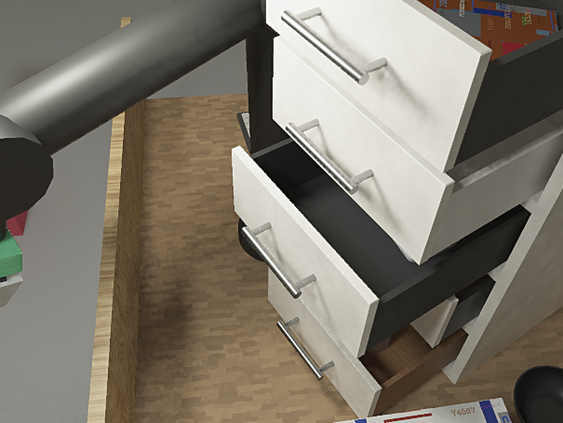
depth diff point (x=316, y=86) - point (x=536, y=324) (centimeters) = -42
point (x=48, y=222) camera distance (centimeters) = 212
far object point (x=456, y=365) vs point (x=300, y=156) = point (x=456, y=365)
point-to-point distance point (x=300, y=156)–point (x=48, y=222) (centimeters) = 156
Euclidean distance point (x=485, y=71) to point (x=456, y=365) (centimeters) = 63
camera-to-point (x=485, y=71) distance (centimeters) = 42
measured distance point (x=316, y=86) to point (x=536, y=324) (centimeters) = 67
